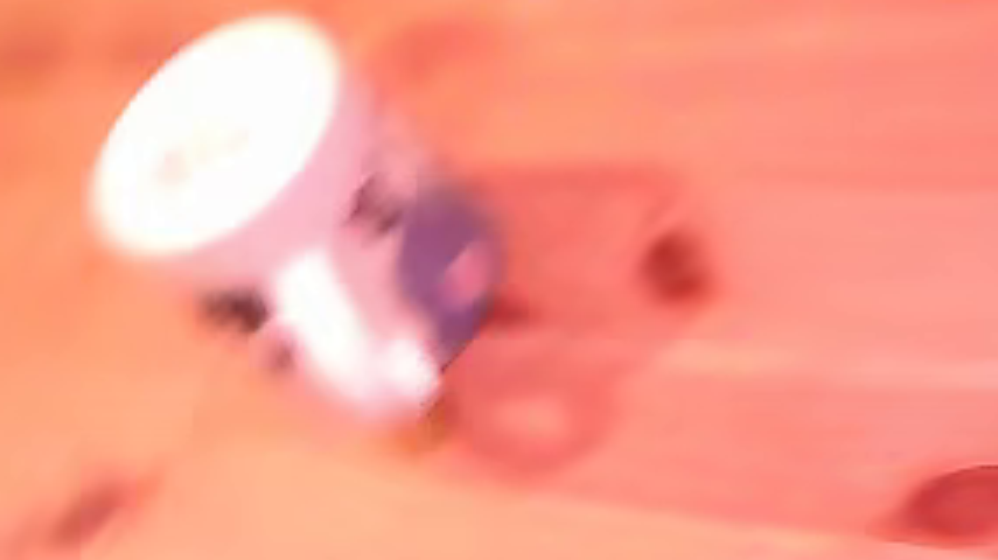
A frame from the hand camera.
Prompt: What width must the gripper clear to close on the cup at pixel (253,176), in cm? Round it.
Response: I'd estimate 7 cm.

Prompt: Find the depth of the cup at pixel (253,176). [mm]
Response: Somewhere near 394 mm.

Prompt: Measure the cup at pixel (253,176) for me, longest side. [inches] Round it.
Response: I'd say 4 in.

